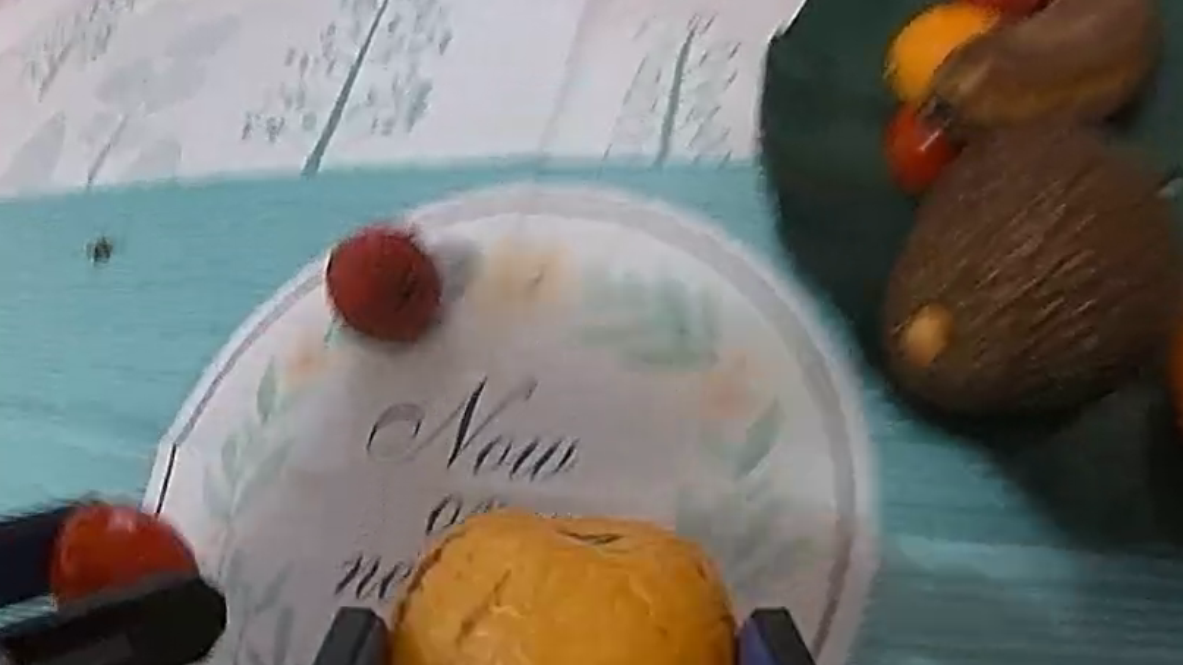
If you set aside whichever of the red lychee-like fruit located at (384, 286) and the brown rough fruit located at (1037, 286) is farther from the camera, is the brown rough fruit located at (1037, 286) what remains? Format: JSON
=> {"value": "yes"}
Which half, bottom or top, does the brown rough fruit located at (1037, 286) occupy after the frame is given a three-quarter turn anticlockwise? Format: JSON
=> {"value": "bottom"}
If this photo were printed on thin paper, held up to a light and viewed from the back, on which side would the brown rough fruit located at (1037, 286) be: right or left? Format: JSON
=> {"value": "left"}
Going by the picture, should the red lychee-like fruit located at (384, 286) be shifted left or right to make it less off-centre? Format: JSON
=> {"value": "right"}
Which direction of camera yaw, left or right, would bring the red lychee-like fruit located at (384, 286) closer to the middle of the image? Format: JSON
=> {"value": "left"}
